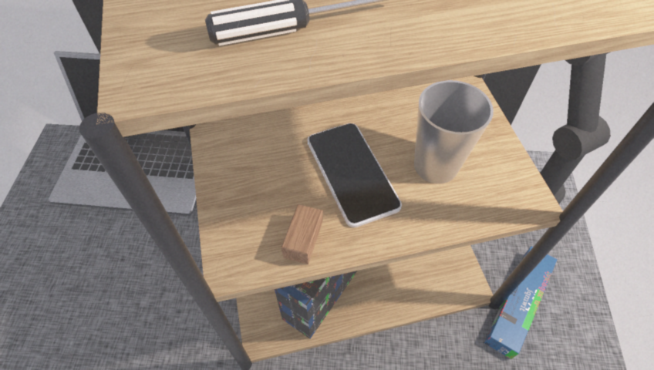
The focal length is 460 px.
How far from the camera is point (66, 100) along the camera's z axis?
2052 millimetres

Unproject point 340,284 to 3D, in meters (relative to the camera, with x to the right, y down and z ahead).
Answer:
(0.023, 0.168, 0.774)

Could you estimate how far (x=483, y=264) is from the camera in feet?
2.851

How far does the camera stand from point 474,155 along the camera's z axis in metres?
0.628

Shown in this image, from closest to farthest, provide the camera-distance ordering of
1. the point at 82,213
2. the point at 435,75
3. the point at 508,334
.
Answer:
the point at 435,75 < the point at 508,334 < the point at 82,213

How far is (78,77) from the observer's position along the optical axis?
95.4cm

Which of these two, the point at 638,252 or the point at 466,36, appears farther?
the point at 638,252

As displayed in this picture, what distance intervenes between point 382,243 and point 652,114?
29.7cm

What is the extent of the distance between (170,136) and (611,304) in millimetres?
1477

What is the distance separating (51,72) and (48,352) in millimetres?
1790

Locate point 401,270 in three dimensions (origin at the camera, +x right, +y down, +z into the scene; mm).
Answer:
(137, 158, 848)

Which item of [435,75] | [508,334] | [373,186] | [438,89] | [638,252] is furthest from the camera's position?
[638,252]

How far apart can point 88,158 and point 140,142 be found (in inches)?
4.41

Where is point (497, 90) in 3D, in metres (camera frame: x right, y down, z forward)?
(0.480, -0.267, 1.300)

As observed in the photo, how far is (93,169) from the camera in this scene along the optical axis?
0.977 metres

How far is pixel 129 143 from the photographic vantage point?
1.017 meters

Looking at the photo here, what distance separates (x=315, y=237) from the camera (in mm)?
543

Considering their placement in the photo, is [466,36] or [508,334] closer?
[466,36]

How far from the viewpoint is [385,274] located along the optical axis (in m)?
0.844

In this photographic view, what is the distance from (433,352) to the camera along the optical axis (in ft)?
2.557

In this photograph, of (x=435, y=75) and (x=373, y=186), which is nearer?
(x=435, y=75)

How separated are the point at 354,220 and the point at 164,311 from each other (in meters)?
0.451

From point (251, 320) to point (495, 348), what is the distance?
0.419 meters
